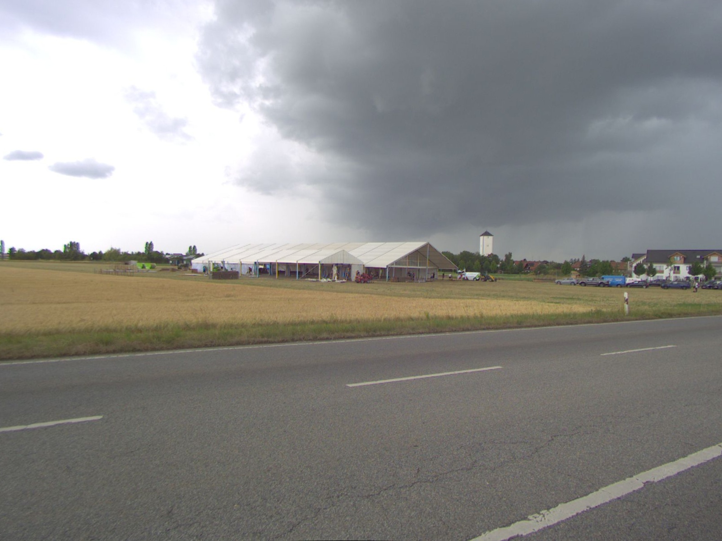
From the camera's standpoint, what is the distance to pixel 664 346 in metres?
9.97

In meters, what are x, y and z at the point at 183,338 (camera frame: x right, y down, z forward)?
(-3.67, 1.36, 9.07)

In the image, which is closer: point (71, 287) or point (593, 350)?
point (593, 350)

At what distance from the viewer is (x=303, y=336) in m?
10.4

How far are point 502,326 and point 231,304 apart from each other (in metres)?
9.81

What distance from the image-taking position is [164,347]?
337 inches

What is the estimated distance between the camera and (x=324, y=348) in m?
8.78

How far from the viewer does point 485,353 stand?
8600 mm

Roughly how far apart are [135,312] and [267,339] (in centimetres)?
591

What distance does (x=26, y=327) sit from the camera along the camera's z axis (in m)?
10.5

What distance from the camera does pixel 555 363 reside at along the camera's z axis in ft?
25.5

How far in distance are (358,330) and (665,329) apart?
9252mm

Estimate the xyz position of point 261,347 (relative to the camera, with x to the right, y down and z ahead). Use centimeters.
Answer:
(-200, 148, 885)

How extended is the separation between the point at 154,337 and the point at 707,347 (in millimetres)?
11822

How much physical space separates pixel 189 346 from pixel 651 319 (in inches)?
629

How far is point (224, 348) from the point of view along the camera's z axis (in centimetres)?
854

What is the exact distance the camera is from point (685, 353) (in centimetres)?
919

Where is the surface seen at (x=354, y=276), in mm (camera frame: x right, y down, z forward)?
(-1050, 884, 71276)

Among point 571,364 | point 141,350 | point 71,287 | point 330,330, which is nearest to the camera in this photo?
point 571,364

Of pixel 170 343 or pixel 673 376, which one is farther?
pixel 170 343

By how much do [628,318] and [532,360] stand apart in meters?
10.7

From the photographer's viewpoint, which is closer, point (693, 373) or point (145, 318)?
point (693, 373)

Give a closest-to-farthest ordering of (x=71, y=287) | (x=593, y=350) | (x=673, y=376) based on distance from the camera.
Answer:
(x=673, y=376) → (x=593, y=350) → (x=71, y=287)
